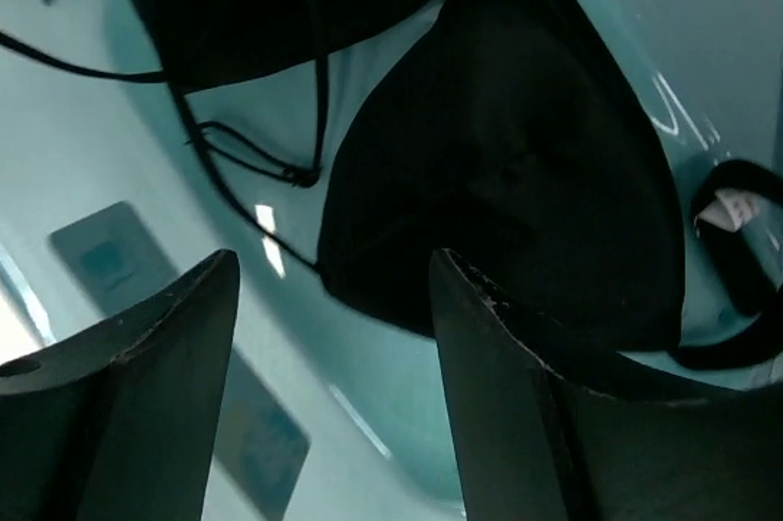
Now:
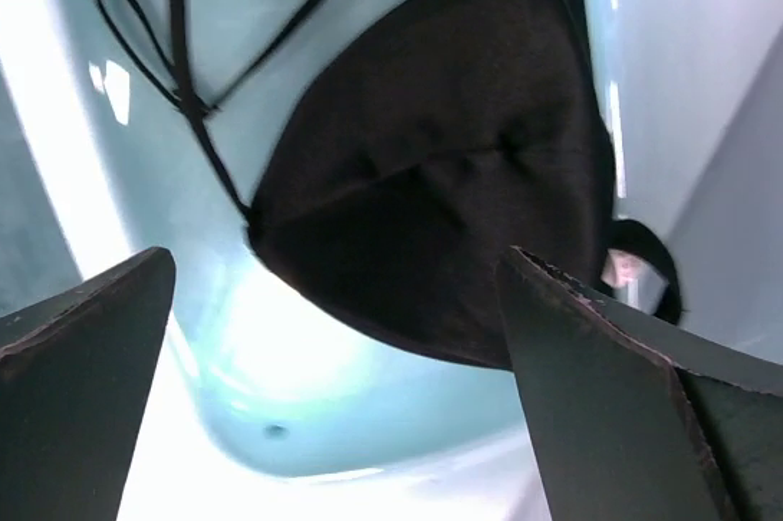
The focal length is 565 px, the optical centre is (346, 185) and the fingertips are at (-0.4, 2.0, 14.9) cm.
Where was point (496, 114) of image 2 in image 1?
[516, 121]
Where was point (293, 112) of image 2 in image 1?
[336, 178]
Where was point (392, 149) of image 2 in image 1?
[429, 180]
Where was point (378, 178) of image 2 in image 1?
[424, 208]
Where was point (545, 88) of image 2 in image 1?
[549, 83]
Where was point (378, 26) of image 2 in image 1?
[376, 91]
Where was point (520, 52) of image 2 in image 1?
[511, 62]
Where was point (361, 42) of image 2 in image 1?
[365, 108]
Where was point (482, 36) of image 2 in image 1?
[473, 64]
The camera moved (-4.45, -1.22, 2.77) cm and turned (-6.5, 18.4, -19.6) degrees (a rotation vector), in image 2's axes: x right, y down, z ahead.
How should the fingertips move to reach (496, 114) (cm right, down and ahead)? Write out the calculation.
In image 1: (516, 121)
Lens distortion: small
With the camera's turn undone = (516, 121) rotated by (6.5, -18.4, 19.6) degrees = (356, 89)
Disparity in x = 356 - 496 = -140 px
Pixels from centre = 356 - 346 = 10 px
Depth = (focal length * move right - pixels from centre * move ahead) / disparity = (565 * (-4.45) - 10 * 2.77) / (-140) = (-2514.25 - 27.7) / (-140) = -2541.95 / (-140) = 18.2 cm
Right of the camera = (x - centre x) * depth / focal length = (496 - 346) * 18.2 / 565 = 4.8 cm
Down from the camera = (y - centre y) * depth / focal length = (114 - 185) * 18.2 / 565 = -2.3 cm
From the fingertips = (right, down, depth) - fingertips = (4.8, -2.3, 18.2) - (-0.4, 2.0, 14.9) = (5.2, -4.3, 3.3) cm
Between the fingers? no
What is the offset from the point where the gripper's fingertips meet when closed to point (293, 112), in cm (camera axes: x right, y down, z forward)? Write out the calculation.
In image 1: (336, 178)
Lens distortion: small
With the camera's turn undone = (336, 178) rotated by (6.5, -18.4, 19.6) degrees = (164, 76)
Disparity in x = 164 - 293 = -129 px
Pixels from centre = 164 - 346 = -182 px
Depth = (focal length * move right - pixels from centre * move ahead) / disparity = (565 * (-4.45) - (-182) * 2.77) / (-129) = (-2514.25 - (-504.14)) / (-129) = -2010.11 / (-129) = 15.6 cm
Right of the camera = (x - centre x) * depth / focal length = (293 - 346) * 15.6 / 565 = -1.5 cm
Down from the camera = (y - centre y) * depth / focal length = (112 - 185) * 15.6 / 565 = -2.0 cm
From the fingertips = (right, down, depth) - fingertips = (-1.5, -2.0, 15.6) - (-0.4, 2.0, 14.9) = (-1.1, -4.0, 0.7) cm
Between the fingers? no
